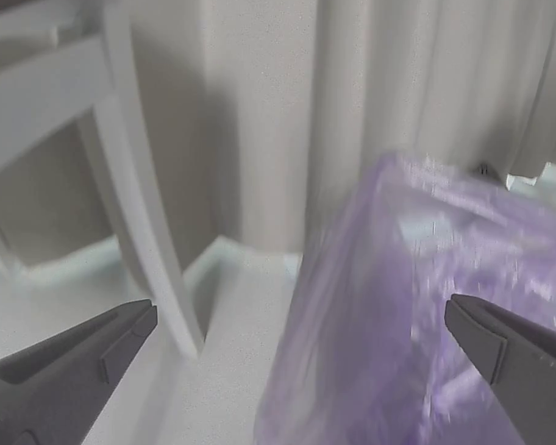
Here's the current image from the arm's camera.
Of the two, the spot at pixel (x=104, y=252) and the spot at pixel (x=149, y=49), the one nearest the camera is the spot at pixel (x=149, y=49).
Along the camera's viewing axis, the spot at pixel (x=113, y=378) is eighty-one millimetres out.
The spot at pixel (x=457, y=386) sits two hundred thirty millimetres from the camera.
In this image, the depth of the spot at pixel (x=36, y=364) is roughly fifty-nine millimetres.
